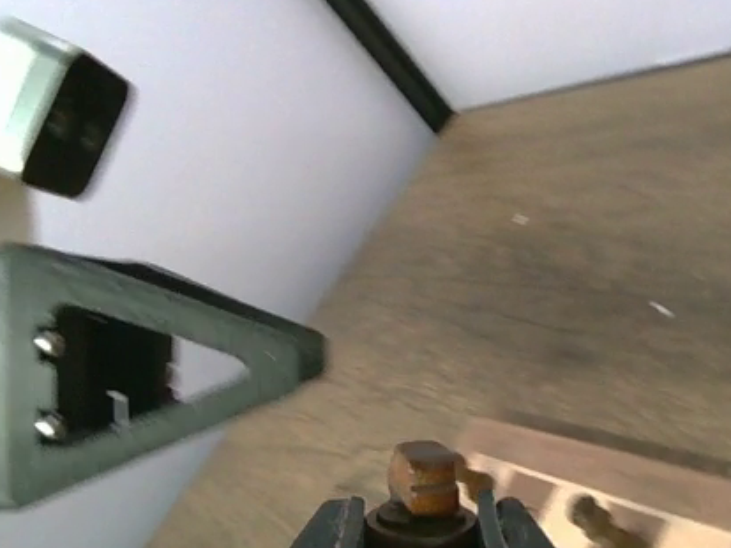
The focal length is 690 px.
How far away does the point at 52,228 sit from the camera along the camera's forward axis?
637 millimetres

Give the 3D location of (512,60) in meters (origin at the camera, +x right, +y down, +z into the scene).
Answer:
(0.154, -0.221, 0.713)

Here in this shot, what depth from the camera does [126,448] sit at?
0.584ft

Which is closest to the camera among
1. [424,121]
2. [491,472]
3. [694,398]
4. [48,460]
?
[48,460]

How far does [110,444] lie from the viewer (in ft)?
0.580

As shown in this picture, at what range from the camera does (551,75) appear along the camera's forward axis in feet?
2.284

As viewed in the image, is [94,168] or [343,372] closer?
[94,168]

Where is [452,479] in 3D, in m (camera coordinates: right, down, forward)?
(0.012, 0.028, 0.093)

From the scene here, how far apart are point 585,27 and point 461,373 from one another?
1.156 feet

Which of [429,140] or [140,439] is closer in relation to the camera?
[140,439]

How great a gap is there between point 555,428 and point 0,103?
1.052 ft

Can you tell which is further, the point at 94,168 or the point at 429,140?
the point at 429,140

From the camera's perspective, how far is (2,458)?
169 millimetres

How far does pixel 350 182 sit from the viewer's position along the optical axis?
804 mm

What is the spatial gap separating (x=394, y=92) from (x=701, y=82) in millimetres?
395

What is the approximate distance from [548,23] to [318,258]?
343 millimetres

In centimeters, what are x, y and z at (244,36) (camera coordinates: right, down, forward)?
(-12.5, -24.7, 73.1)

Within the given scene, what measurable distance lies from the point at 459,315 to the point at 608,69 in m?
0.298

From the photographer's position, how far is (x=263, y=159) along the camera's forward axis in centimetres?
74.6

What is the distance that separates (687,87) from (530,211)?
154 millimetres

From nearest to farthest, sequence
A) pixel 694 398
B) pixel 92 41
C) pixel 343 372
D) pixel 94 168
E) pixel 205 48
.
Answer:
pixel 94 168 < pixel 694 398 < pixel 343 372 < pixel 92 41 < pixel 205 48

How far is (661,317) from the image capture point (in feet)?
1.294

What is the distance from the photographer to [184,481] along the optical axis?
0.706 meters
